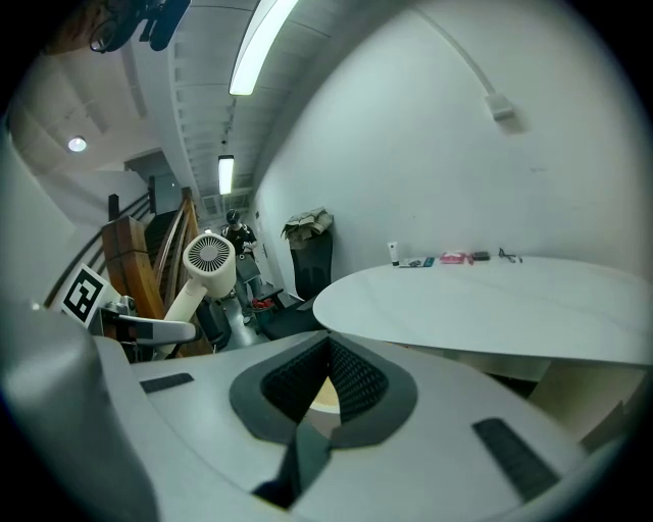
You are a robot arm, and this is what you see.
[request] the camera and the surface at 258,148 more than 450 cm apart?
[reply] Nope.
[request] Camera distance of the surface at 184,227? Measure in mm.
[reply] 1416 mm.
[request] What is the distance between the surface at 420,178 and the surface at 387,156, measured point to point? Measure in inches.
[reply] 8.5 in.
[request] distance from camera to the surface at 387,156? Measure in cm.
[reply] 67.9 cm.
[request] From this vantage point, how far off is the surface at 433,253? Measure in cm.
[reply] 65.8 cm.
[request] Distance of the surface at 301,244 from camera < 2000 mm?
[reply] Yep.
